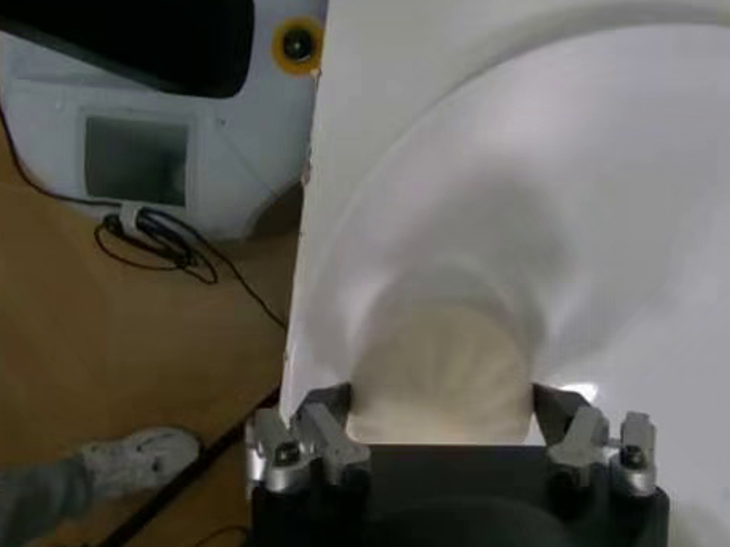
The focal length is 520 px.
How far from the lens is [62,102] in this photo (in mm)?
842

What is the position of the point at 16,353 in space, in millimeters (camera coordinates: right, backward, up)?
(-711, -1140, -165)

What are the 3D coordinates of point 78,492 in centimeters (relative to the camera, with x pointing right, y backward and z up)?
(-50.5, -97.4, -38.8)

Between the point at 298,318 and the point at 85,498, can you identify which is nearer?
the point at 298,318

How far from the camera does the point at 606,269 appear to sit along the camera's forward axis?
0.751 feet

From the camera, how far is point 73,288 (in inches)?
43.77

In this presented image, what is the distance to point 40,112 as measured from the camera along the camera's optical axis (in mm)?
850

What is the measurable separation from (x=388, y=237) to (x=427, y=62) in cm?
8.9

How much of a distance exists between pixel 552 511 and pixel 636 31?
190mm

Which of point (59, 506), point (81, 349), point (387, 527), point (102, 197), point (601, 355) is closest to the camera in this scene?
point (387, 527)

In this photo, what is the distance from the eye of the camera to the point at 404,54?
0.251m

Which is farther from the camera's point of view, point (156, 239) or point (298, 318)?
point (156, 239)

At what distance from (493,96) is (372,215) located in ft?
0.241

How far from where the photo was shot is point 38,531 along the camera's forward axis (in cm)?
91.3

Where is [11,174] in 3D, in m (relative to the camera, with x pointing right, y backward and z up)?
(-0.715, -1.132, 0.203)

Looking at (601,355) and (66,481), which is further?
(66,481)

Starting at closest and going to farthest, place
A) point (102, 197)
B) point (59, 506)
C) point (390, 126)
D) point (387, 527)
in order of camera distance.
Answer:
1. point (387, 527)
2. point (390, 126)
3. point (102, 197)
4. point (59, 506)

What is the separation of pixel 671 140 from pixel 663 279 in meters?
0.062

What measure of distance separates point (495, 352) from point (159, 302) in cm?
97.1

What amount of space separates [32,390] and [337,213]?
3.720ft

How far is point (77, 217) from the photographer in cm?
110.5

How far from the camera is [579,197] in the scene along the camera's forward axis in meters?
0.228

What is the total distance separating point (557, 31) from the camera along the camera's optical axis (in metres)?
0.237
